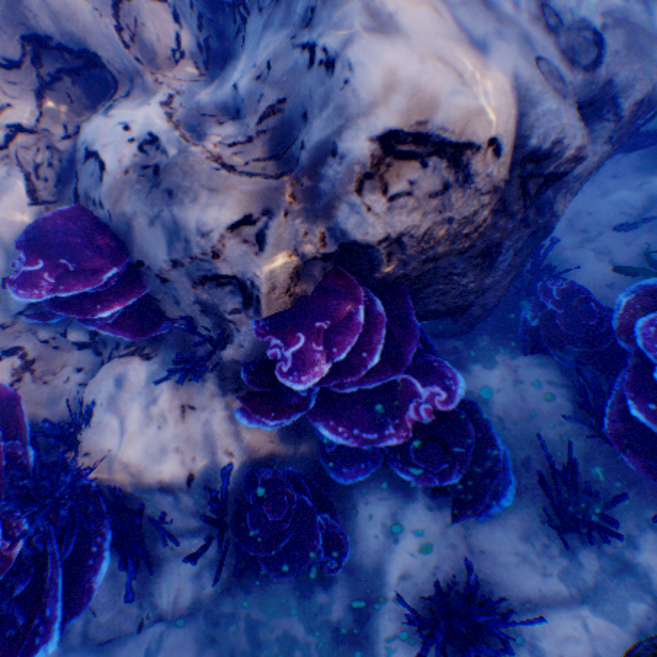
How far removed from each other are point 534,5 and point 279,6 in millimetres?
1995

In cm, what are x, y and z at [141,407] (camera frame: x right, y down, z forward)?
(-142, 59, 343)

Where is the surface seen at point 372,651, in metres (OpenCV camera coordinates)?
(0.24, 1.94, 3.00)

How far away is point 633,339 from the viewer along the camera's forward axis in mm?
3809

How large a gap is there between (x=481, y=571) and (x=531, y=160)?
8.94 feet

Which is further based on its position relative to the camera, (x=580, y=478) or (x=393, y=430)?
(x=580, y=478)

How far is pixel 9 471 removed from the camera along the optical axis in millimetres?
3058

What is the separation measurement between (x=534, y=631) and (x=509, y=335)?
2539mm

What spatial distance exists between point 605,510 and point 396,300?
201 cm

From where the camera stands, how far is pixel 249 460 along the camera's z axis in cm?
354

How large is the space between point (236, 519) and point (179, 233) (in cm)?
210

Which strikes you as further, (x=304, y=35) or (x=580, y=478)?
(x=580, y=478)

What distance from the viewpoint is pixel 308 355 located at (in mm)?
2986

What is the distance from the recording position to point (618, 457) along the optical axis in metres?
3.67

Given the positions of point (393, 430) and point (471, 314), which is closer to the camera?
point (393, 430)

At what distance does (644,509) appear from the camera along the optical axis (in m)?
3.45

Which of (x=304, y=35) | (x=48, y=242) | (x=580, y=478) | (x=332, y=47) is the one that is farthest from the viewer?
(x=580, y=478)

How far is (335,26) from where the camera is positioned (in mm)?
2742

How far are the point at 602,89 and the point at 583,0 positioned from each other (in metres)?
0.78

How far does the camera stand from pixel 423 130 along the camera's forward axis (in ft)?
8.58

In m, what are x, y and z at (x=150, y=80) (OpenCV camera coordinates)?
(-1.48, -2.05, 3.58)

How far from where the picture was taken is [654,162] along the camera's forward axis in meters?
6.10

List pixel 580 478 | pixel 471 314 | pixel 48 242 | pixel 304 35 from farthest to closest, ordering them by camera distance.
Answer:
pixel 471 314 > pixel 580 478 > pixel 48 242 > pixel 304 35
